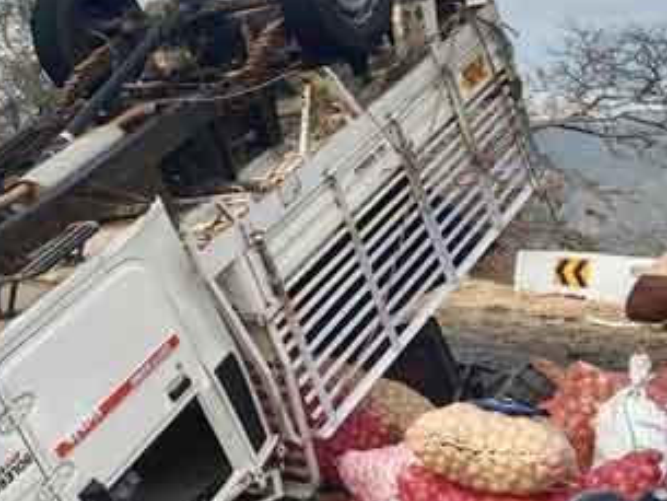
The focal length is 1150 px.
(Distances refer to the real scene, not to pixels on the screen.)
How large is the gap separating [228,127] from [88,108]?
676mm

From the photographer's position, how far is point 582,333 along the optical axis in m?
10.6

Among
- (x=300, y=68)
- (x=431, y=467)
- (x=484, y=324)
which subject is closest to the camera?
(x=431, y=467)

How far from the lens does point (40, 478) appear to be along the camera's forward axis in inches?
146

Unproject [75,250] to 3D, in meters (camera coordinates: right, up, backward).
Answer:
(-0.96, 0.00, -4.18)

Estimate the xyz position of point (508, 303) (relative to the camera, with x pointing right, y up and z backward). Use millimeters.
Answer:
(1863, -562, -12868)

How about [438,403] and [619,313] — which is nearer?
[438,403]

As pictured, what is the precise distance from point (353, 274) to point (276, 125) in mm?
984

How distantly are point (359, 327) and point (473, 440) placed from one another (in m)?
0.93

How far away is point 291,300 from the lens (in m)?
4.69

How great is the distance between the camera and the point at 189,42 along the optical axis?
18.5 ft

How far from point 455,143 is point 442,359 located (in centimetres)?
108

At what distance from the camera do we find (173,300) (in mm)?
4266

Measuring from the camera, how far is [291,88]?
5.51 m

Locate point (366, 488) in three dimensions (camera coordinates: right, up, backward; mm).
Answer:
(125, -974, -4793)

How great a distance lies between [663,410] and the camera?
16.0 feet

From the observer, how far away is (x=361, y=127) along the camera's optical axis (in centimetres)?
520

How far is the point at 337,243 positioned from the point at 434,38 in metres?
1.37

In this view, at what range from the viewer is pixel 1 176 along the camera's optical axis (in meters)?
4.93

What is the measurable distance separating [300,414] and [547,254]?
950cm

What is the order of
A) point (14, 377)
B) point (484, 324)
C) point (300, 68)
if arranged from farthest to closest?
point (484, 324) > point (300, 68) > point (14, 377)

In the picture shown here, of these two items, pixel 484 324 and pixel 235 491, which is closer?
pixel 235 491

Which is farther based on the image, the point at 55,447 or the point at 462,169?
the point at 462,169
